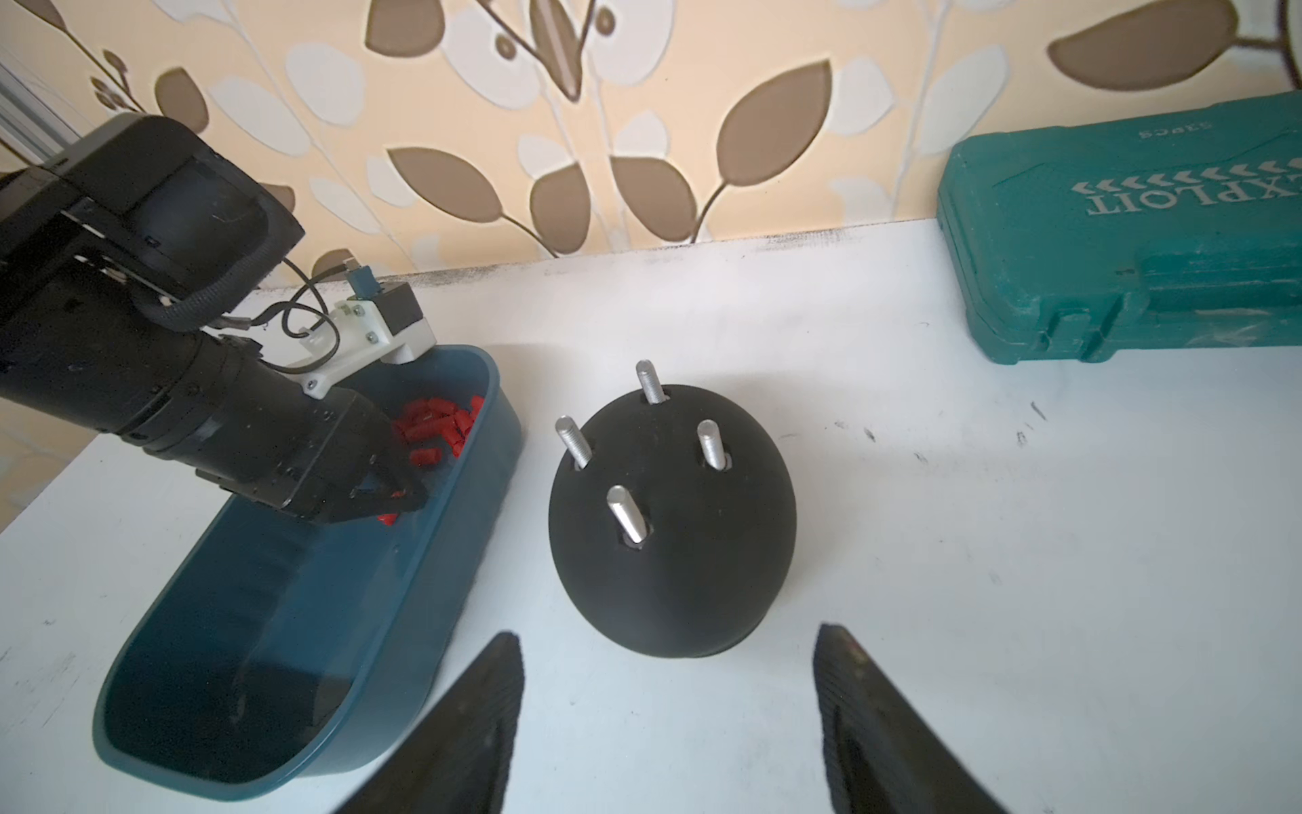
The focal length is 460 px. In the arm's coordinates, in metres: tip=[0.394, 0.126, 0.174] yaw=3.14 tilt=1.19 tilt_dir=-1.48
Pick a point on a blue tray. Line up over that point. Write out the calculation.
Blue tray: at (268, 680)
Where the gripper would land: (743, 753)
Error right in the picture ≈ -0.294 m
Error up in the picture ≈ 0.040 m
Picture right, in the arm's axes = (cos(yaw), sin(yaw)) = (cos(3.14), sin(3.14)) = (-1.000, 0.002)
Picture up, in the arm's axes = (-sin(yaw), cos(yaw)) = (-0.002, -1.000)
Move = error right × picture right + error up × picture up = -0.294 × (-1.000, 0.002) + 0.040 × (-0.002, -1.000) = (0.294, -0.041) m
Goal = tip + move = (0.394, 0.126) + (0.294, -0.041) = (0.688, 0.085) m
Distance to move = √(0.294² + (-0.041)²) = 0.297 m
Lined up already (within 0.02 m)? 0.297 ≥ 0.02, so no
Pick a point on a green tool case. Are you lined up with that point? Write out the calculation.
Green tool case: at (1123, 233)
Where the gripper would land: (743, 753)
Error right in the picture ≈ 0.261 m
Error up in the picture ≈ 0.229 m
Picture right, in the arm's axes = (cos(yaw), sin(yaw)) = (cos(3.14), sin(3.14)) = (-1.000, 0.002)
Picture up, in the arm's axes = (-sin(yaw), cos(yaw)) = (-0.002, -1.000)
Move = error right × picture right + error up × picture up = 0.261 × (-1.000, 0.002) + 0.229 × (-0.002, -1.000) = (-0.261, -0.228) m
Goal = tip + move = (0.394, 0.126) + (-0.261, -0.228) = (0.133, -0.102) m
Distance to move = √((-0.261)² + (-0.228)²) = 0.347 m
Lined up (within 0.02 m)? 0.347 ≥ 0.02, so no
